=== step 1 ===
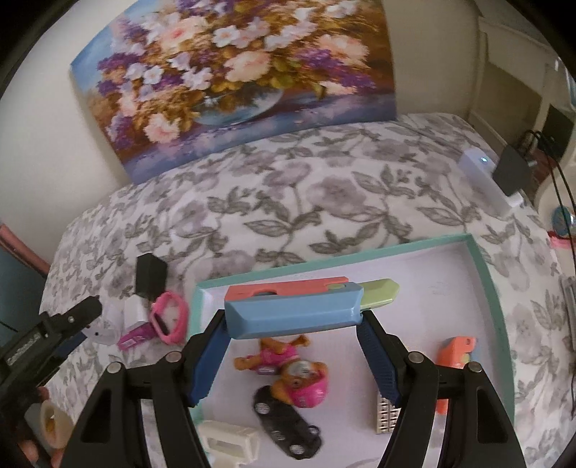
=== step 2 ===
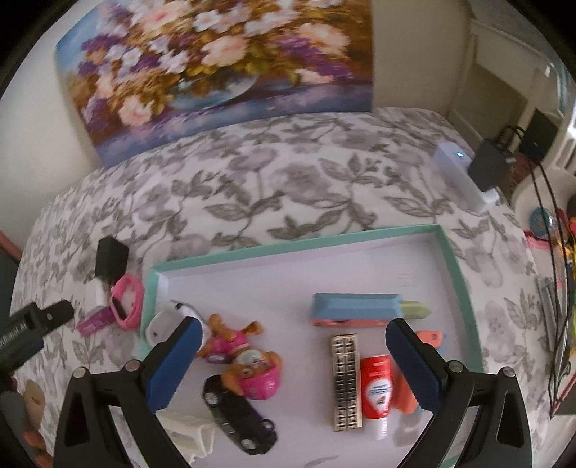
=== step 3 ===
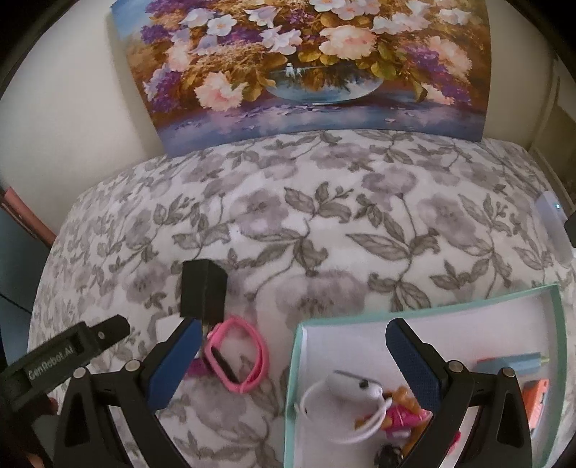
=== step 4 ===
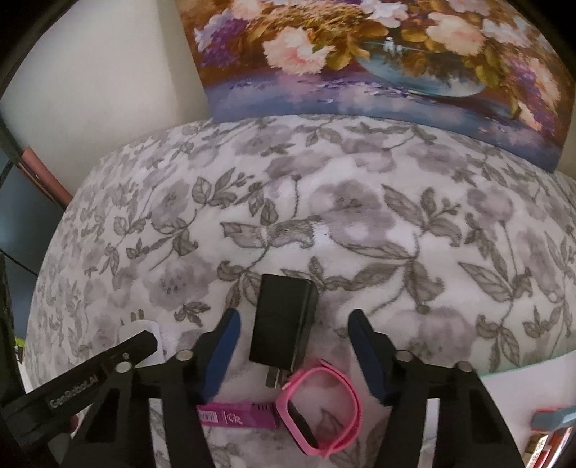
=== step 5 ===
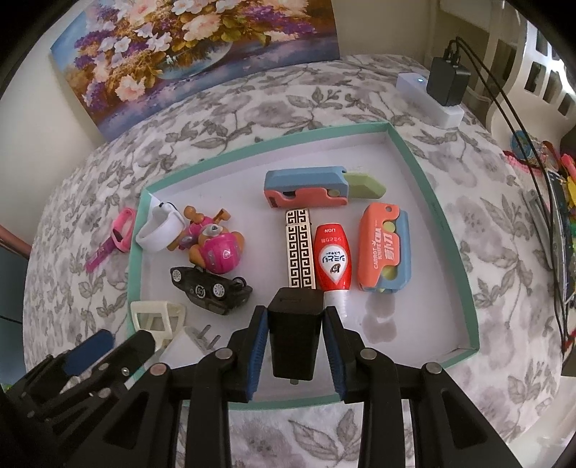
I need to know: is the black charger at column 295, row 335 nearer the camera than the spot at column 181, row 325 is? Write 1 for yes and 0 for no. 1
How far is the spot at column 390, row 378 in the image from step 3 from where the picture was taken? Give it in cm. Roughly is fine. About 14 centimeters.
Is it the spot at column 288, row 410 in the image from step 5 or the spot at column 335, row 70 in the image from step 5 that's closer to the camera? The spot at column 288, row 410 in the image from step 5.
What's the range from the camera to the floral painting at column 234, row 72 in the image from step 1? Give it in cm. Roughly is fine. About 27 centimeters.
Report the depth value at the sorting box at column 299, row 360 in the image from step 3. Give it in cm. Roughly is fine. About 15 centimeters.
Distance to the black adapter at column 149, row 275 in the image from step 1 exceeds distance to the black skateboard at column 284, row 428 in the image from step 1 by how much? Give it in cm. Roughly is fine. About 10 centimeters.
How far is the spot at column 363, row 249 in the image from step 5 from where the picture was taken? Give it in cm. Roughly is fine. About 16 centimeters.
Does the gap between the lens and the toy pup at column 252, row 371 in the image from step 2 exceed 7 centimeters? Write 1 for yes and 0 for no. 1
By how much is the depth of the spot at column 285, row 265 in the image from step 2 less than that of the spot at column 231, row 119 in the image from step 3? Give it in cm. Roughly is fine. 10 centimeters.
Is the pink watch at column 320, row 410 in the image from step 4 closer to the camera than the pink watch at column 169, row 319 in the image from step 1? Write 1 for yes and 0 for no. 1
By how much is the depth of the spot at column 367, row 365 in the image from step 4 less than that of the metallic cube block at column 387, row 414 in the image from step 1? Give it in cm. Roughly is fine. 5 centimeters.
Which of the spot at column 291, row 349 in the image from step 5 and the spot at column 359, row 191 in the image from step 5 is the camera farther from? The spot at column 359, row 191 in the image from step 5.
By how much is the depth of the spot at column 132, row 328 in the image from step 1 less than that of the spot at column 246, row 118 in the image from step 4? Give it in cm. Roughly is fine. 7 centimeters.
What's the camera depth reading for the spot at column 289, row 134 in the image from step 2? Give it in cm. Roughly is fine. About 31 centimeters.
